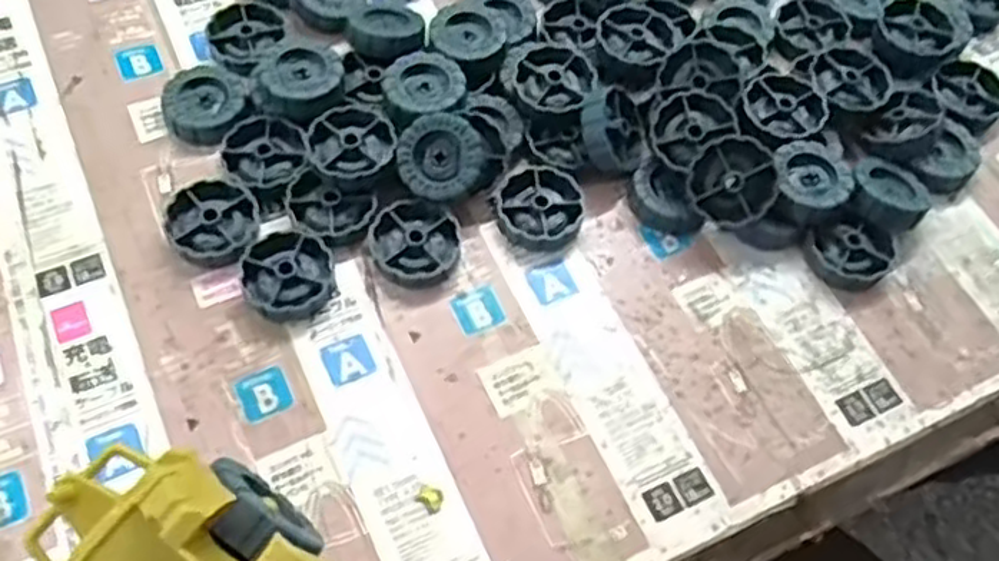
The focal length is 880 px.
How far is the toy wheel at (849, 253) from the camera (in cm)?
40.6
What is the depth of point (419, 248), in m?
0.38
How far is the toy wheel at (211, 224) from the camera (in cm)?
38.7
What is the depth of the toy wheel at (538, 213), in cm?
40.5
